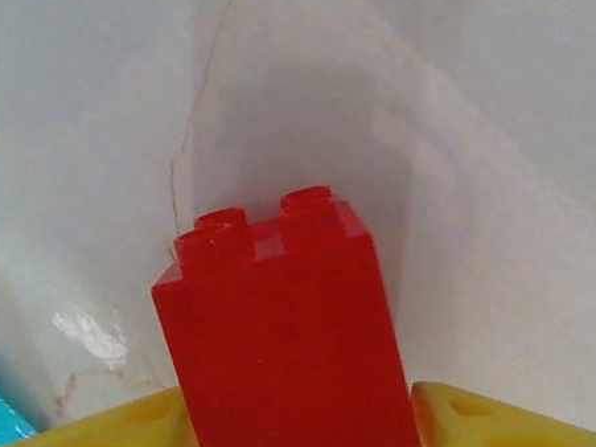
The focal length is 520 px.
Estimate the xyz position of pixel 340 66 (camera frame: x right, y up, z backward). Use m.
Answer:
(0.008, 0.029, -0.097)

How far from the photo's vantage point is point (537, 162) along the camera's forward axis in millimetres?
100

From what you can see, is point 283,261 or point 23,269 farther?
point 23,269

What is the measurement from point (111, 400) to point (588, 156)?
0.108 m

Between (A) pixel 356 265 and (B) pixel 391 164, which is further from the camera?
(B) pixel 391 164

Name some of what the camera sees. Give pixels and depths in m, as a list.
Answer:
- tall red lego [286,355]: 0.073 m

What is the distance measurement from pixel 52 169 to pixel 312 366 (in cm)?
6.4

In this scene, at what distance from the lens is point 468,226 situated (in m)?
0.103

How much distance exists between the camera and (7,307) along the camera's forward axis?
10.4cm

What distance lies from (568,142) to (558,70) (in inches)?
0.54

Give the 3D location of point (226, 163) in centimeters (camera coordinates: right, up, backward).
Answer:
(-1.4, 1.2, -10.0)

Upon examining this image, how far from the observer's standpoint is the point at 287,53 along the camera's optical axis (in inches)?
3.79

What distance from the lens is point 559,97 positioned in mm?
98

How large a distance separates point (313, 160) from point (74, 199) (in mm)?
47

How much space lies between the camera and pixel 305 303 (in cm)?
7.2

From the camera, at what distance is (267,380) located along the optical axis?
74 mm

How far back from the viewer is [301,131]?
0.099 meters

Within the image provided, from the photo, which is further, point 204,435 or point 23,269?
point 23,269
